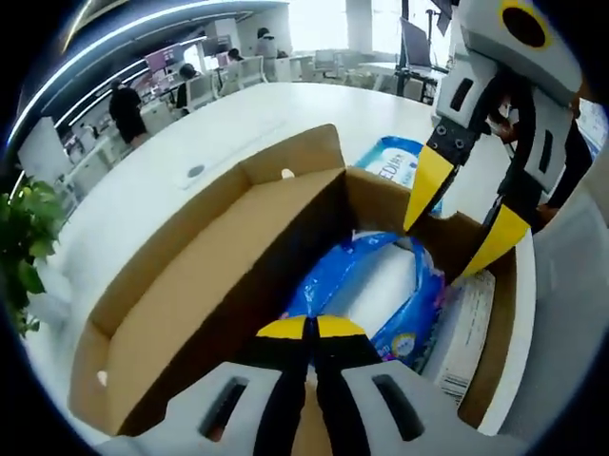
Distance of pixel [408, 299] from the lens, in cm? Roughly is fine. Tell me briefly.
From the lens, pixel [408, 299] is about 11 cm away.
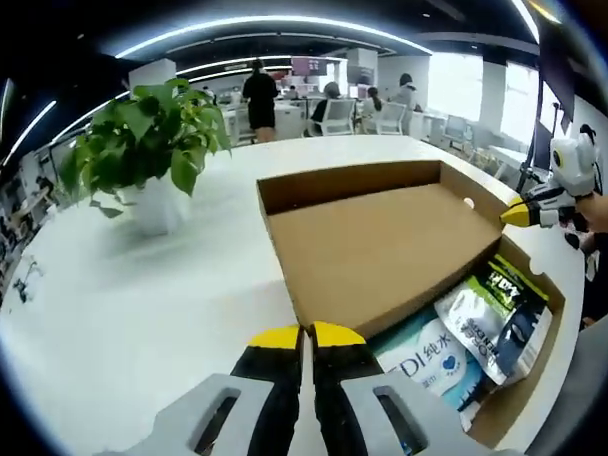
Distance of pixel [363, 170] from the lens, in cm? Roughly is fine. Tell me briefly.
From the lens, pixel [363, 170] is about 24 cm away.
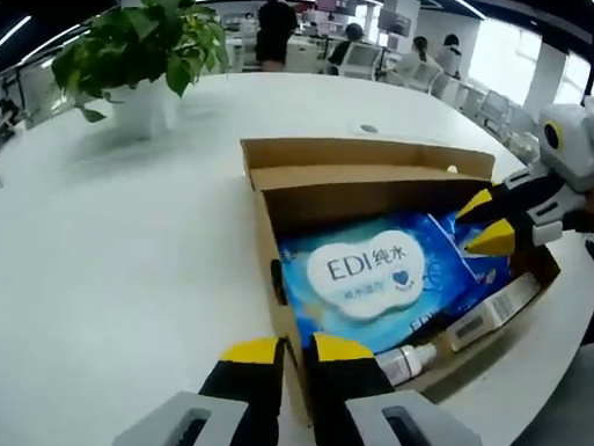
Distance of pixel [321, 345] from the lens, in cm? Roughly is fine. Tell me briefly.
From the lens, pixel [321, 345] is about 9 cm away.
